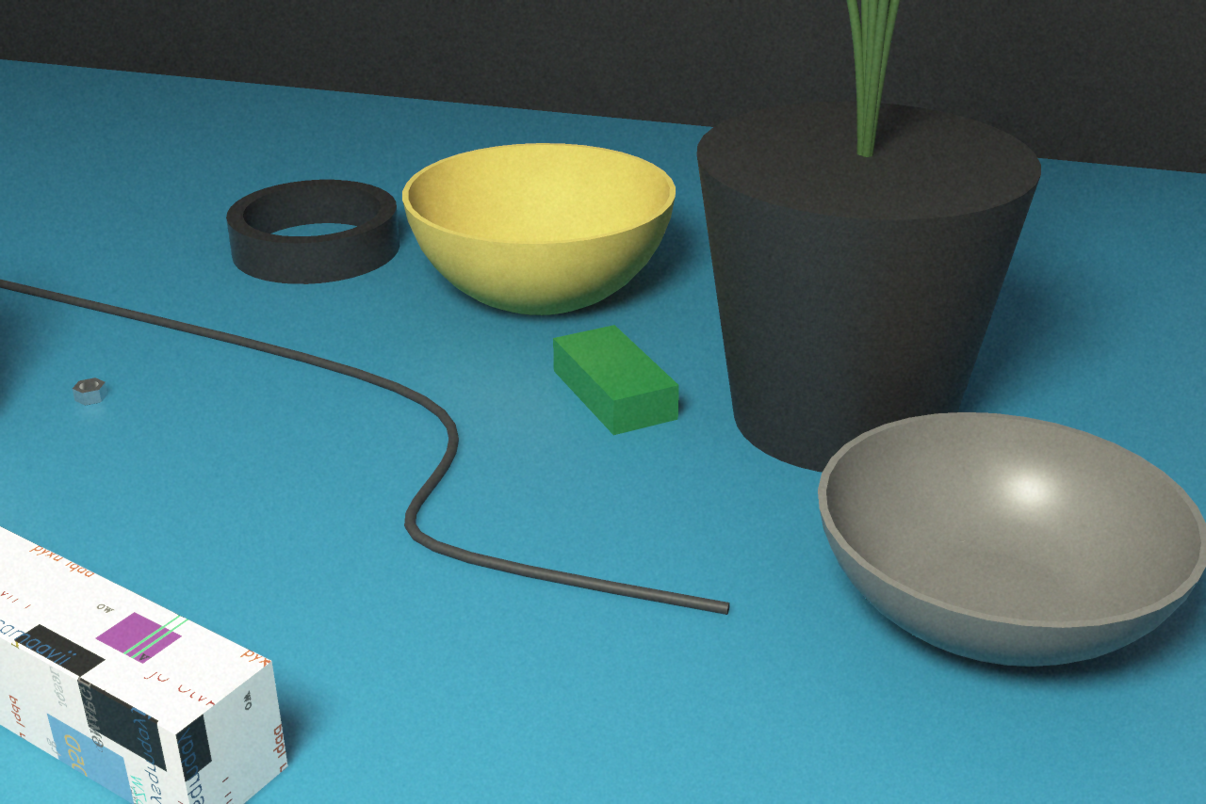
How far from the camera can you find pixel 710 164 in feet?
1.876

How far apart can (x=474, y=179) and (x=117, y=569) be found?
32.6 cm

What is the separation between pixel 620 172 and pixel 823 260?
0.866 feet

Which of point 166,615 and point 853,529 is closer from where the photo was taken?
point 166,615

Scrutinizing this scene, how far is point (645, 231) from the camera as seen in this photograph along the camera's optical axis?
0.697m

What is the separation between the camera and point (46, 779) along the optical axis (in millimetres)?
448

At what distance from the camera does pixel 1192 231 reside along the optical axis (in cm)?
82.9

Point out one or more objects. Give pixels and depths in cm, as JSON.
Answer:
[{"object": "nut", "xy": [89, 391], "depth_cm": 65.2}]

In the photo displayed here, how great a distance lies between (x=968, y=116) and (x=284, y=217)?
1.468ft

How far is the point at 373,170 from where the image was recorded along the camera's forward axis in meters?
0.917

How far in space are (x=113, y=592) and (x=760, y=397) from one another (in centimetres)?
27.3

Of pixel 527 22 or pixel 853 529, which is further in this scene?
pixel 527 22

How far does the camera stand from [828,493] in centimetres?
51.8

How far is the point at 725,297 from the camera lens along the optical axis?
1.944 feet

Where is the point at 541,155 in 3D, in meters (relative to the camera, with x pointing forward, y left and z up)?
(0.793, 0.034, 0.138)

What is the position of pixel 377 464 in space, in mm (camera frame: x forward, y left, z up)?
(610, 97, -27)

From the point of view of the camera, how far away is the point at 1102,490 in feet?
1.780

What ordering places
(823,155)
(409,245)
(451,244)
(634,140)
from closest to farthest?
(823,155)
(451,244)
(409,245)
(634,140)
